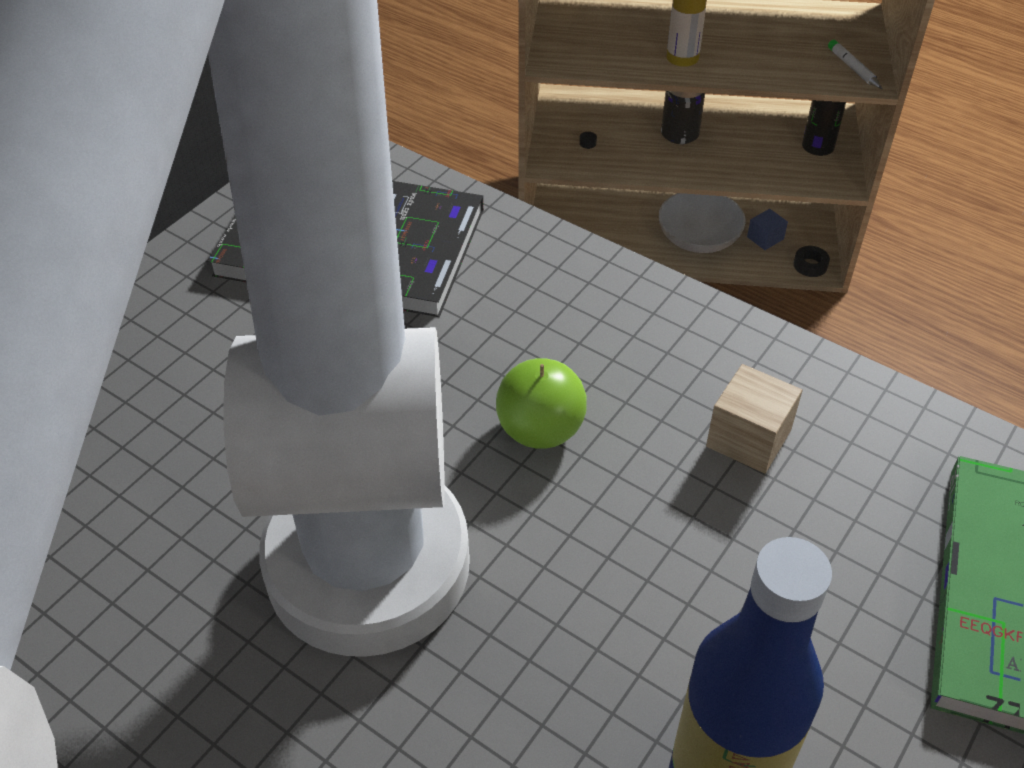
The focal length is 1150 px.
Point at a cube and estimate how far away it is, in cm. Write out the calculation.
Pixel: (753, 418)
Edge pixels: (734, 458), (771, 376)
Span in pixels = sqrt((771 - 734)**2 + (458 - 376)**2) = 90 px
Physical span ~ 6.1 cm
Depth = focal length * physical span / span in pixels = 1150 * 6.1 / 90 = 77.9 cm
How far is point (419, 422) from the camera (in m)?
0.577
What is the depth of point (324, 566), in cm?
67.4
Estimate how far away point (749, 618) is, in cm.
48.6
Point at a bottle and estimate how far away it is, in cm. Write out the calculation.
Pixel: (759, 668)
Edge pixels: (700, 644), (822, 674)
Span in pixels = sqrt((822 - 700)**2 + (674 - 644)**2) = 126 px
Physical span ~ 5.5 cm
Depth = focal length * physical span / span in pixels = 1150 * 5.5 / 126 = 50.2 cm
